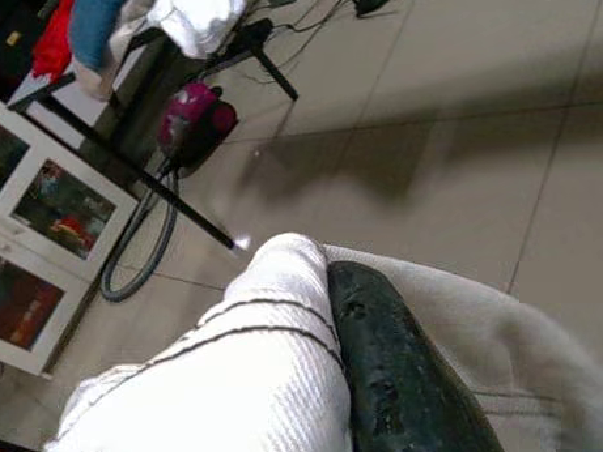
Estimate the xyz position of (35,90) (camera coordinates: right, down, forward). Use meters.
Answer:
(-0.510, -0.260, 0.985)

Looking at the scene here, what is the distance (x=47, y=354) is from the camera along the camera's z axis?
1.62 meters

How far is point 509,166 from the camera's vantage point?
1.05 m

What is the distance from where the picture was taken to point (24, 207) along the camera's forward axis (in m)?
1.56

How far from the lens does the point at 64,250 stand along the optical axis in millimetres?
1634

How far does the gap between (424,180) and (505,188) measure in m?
0.18

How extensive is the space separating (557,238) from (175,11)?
715 millimetres

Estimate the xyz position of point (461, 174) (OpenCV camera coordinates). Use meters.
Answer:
(0.325, -0.106, 1.108)

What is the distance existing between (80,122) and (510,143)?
35.55 inches

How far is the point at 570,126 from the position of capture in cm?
102.2

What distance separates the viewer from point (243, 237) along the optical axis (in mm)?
1407

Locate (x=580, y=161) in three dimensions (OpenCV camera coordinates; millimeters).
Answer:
(496, -115, 976)

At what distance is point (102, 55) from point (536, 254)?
2.553 feet

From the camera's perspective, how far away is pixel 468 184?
108.3 cm

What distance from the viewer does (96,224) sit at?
5.583ft

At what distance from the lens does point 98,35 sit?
0.76 meters
